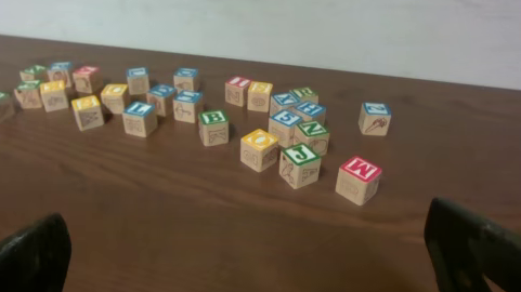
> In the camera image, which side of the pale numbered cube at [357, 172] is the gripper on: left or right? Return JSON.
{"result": "left"}
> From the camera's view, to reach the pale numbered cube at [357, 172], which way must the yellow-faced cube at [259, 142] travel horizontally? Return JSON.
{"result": "right"}
